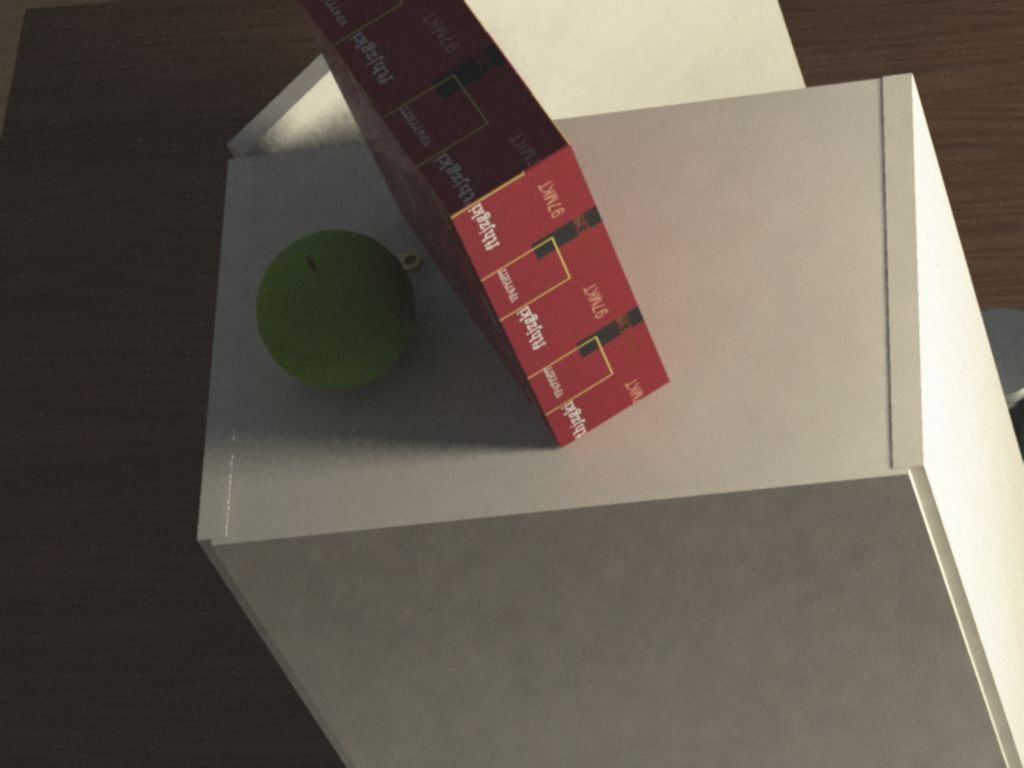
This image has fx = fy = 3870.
Where along the depth axis is pixel (1013, 391), counting from the camera? In centimeters, please. Return JSON.

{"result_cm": 243}

does the camera sit more than 400 cm from the box near (493, 202)
Return JSON.

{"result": false}

Camera distance of pixel (356, 603)? In centimeters, please. Return JSON.

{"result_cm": 192}

What is the Euclidean distance between pixel (1013, 391) and the box near (493, 202)? In centimeters, please. Return JSON.

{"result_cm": 81}

How far off is pixel (1002, 373) from whoever took this picture? In centimeters, please. Return JSON.

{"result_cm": 244}

Out of pixel (321, 709) and pixel (285, 688), which one is the farther away? Return JSON.

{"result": "pixel (285, 688)"}

Find the distance between pixel (662, 96) and the camera. In centimeters, please. Return JSON.

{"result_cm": 224}

